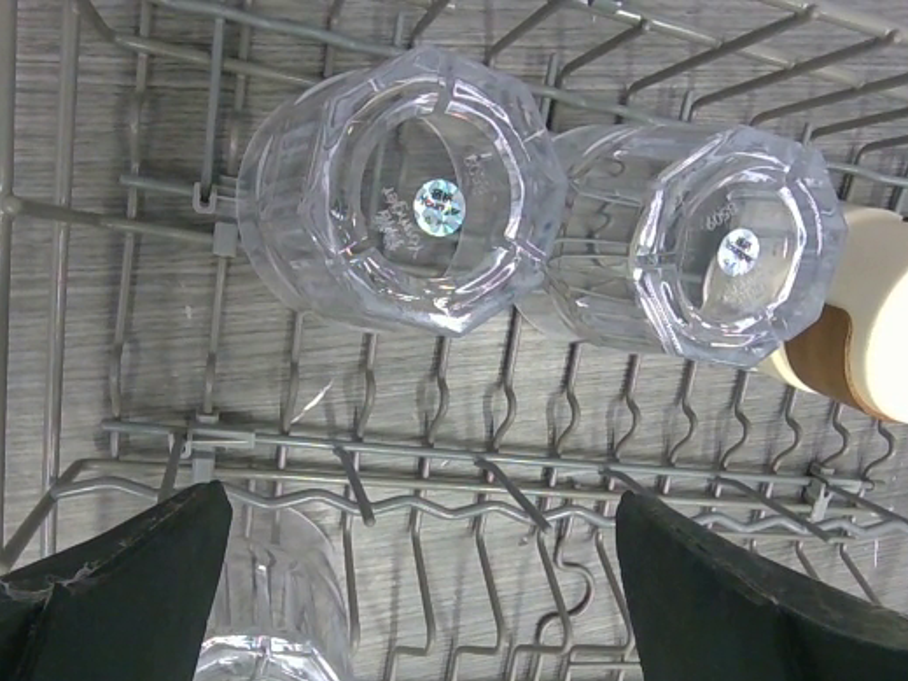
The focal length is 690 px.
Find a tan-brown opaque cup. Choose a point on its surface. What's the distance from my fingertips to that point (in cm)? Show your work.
Where the fingertips would meet: pixel (420, 500), depth ≈ 14.9 cm
Tan-brown opaque cup: pixel (894, 349), depth ≈ 21.5 cm
Forward = object depth - fingertip depth = 21.5 - 14.9 = 6.6 cm
Right of the fingertips ≈ 14.9 cm
Down from the fingertips ≈ -4.0 cm
Total distance = √(forward² + right² + down²) = √(6.6² + 14.9² + (-4.0)²) = 16.8 cm
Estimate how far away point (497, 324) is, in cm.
27.7
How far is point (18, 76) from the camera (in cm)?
21.5
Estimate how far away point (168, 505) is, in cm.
12.6
